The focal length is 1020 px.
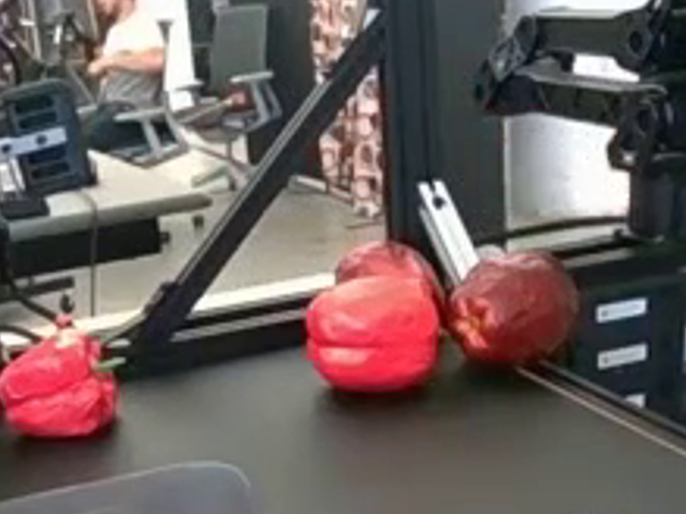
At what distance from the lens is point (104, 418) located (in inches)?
25.68

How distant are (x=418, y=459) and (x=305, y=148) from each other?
29.3 cm

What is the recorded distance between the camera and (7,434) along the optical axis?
2.146 ft

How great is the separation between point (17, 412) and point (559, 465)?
0.326 metres

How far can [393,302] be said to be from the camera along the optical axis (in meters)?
0.689

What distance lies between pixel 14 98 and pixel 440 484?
31.7 centimetres

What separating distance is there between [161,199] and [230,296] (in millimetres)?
337

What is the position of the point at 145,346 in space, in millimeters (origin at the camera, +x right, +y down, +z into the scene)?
(-153, 68, 772)

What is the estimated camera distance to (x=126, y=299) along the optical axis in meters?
1.107

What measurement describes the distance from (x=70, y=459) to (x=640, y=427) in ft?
1.106

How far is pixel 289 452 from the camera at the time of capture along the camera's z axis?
1.998 feet

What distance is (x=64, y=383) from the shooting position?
629mm

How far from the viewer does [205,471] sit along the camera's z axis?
377 millimetres

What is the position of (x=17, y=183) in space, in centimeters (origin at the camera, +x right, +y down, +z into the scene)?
(-18.6, -4.4, 56.5)

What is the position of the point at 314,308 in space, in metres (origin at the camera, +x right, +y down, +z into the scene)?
(-0.022, 0.036, 0.707)

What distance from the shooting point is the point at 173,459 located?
60.5 centimetres

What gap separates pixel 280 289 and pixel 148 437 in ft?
0.911

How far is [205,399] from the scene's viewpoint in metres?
0.706
